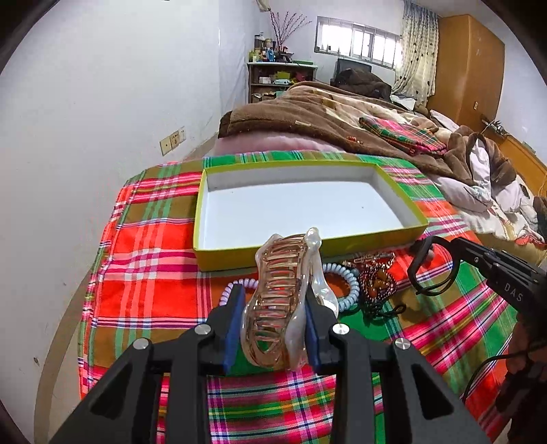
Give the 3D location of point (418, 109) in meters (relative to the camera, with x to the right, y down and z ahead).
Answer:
(1.685, -1.426, 1.617)

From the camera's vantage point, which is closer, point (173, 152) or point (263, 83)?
point (173, 152)

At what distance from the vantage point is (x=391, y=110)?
126.3 centimetres

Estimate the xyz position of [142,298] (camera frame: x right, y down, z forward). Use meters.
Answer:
(-0.122, 0.060, 0.167)

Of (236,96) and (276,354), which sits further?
(236,96)

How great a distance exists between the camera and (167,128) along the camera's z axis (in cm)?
97.3

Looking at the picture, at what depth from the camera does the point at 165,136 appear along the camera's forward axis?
0.985m

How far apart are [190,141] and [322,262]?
134.4 cm

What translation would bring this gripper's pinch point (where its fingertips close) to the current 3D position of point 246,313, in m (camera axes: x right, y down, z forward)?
(-0.012, 0.007, -0.025)

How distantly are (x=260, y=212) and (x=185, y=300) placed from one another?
0.137m

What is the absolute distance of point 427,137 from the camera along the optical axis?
0.690 meters

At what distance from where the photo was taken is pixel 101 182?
0.647m

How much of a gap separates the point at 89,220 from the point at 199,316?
2.695 feet

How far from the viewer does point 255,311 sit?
0.105 m

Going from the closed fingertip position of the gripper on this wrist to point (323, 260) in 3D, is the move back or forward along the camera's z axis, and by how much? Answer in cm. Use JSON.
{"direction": "forward", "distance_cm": 8.0}

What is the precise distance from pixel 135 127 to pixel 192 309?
984 millimetres

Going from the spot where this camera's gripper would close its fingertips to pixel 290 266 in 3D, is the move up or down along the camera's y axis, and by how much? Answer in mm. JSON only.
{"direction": "up", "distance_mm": 18}

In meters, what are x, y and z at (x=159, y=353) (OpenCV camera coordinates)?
(-0.041, 0.044, 0.062)

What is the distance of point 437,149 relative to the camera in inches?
24.91

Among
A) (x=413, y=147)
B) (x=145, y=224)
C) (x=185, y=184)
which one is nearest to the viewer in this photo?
(x=145, y=224)

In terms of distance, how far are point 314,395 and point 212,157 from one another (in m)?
0.376

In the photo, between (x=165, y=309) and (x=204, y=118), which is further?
(x=204, y=118)

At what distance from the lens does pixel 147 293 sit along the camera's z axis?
17.2cm

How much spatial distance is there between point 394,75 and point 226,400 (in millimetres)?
2946

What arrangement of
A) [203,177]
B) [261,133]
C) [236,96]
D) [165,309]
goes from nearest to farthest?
[165,309] → [203,177] → [261,133] → [236,96]

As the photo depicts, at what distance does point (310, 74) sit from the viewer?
5.641 feet

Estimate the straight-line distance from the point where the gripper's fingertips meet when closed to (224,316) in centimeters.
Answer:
5.1
